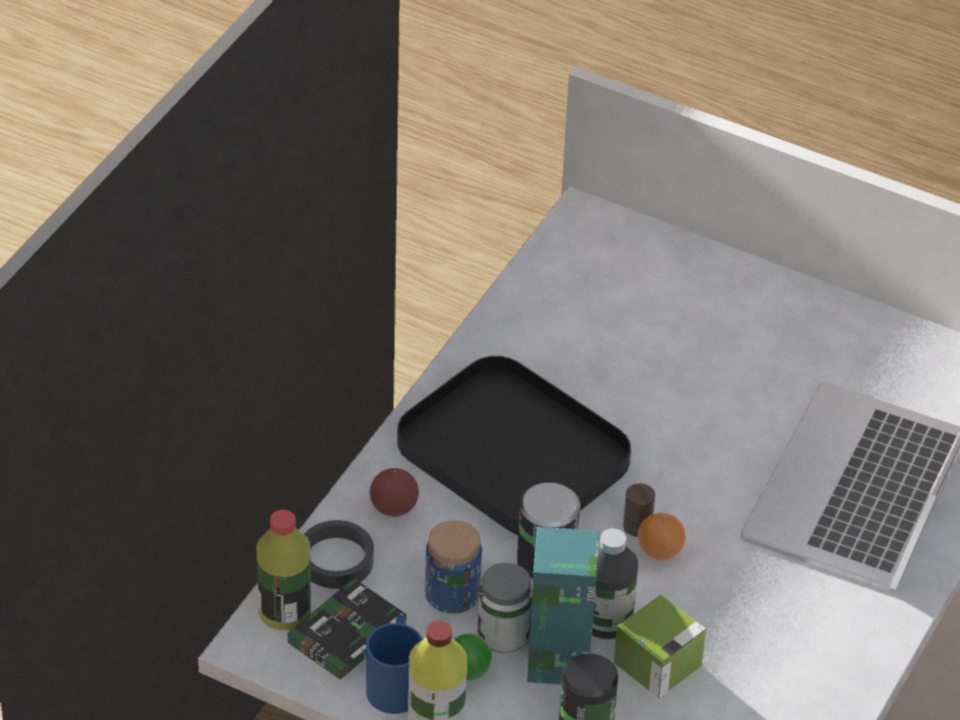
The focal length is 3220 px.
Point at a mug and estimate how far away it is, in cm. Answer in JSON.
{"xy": [390, 665], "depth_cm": 379.9}
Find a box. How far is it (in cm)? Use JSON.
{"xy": [659, 646], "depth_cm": 385.4}
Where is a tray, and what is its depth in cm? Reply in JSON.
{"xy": [510, 439], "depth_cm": 418.2}
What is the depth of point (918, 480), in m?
4.139
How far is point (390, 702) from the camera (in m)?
3.843
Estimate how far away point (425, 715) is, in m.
3.789
